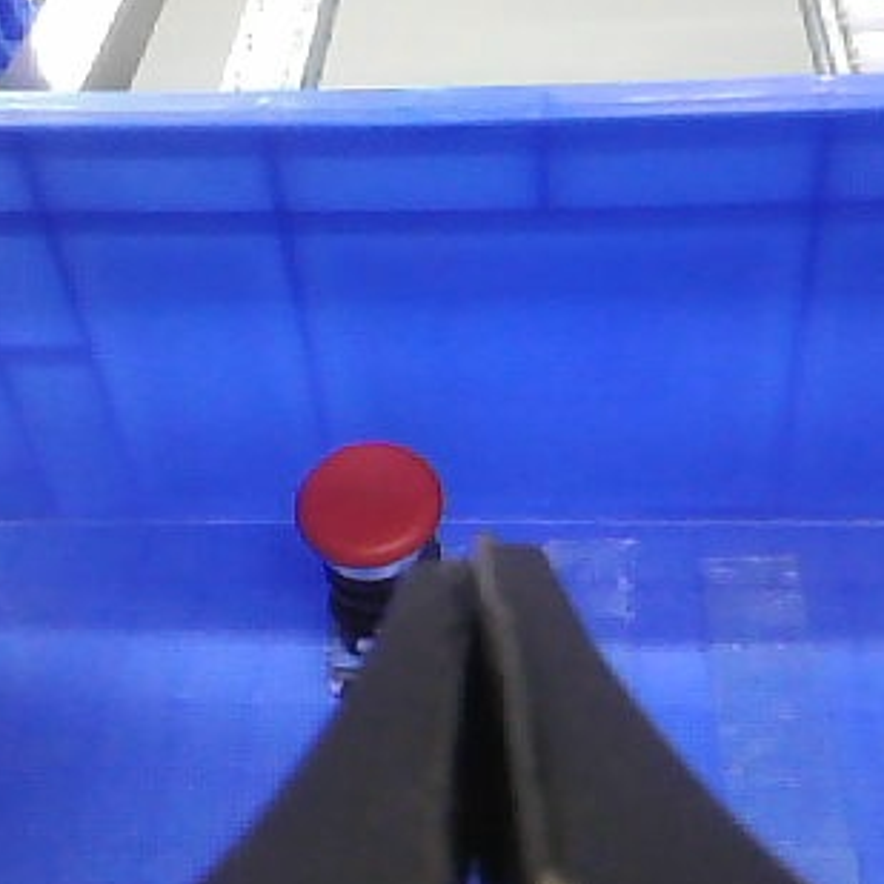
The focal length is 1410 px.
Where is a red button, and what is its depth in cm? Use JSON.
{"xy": [373, 502], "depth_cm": 36.8}
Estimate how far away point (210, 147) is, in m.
0.361
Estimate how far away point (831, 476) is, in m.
0.429
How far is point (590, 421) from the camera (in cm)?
41.9
